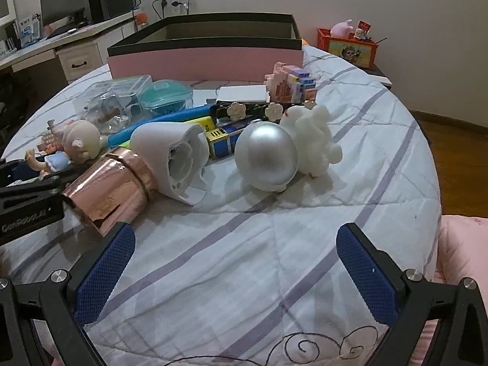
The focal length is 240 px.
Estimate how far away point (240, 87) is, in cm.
24.4
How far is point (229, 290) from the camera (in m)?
0.110
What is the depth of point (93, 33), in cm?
89.3
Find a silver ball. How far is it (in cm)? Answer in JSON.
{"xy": [266, 154], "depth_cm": 14.7}
